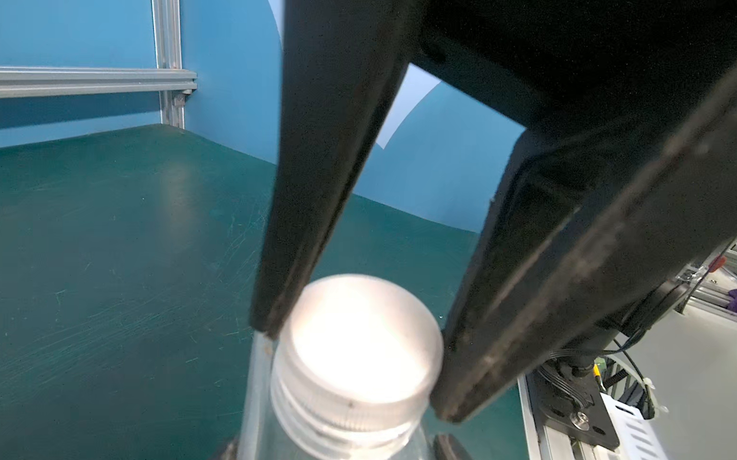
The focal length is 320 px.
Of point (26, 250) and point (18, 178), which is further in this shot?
point (18, 178)

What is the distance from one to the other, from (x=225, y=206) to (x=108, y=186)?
0.138 meters

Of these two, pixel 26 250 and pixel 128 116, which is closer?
pixel 26 250

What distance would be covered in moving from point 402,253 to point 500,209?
0.356 meters

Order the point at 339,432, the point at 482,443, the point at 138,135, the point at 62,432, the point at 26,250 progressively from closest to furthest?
the point at 339,432, the point at 62,432, the point at 482,443, the point at 26,250, the point at 138,135

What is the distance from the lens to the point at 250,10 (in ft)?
1.828

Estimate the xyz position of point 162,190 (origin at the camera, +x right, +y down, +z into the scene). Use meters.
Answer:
(-0.267, -0.046, 0.403)

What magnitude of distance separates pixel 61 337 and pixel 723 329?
0.847 metres

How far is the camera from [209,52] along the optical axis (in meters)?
0.602

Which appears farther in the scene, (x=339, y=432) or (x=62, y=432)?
(x=62, y=432)

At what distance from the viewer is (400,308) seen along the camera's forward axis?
0.280 ft

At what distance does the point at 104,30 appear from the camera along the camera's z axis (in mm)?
506

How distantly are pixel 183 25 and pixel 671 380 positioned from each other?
87.9 centimetres

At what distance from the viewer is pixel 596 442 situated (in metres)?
0.262

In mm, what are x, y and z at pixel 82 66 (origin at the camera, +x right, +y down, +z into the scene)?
(-442, -235, 490)

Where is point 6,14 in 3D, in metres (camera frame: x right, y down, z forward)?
(-0.453, -0.253, 0.397)

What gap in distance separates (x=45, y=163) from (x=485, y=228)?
534 mm

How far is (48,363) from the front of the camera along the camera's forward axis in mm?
192

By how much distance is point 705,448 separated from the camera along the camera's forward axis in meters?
0.302

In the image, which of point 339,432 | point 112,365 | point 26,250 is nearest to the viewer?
point 339,432

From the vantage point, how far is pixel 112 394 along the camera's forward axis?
0.188 metres

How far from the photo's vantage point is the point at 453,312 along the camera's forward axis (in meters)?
0.083

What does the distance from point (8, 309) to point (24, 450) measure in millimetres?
114
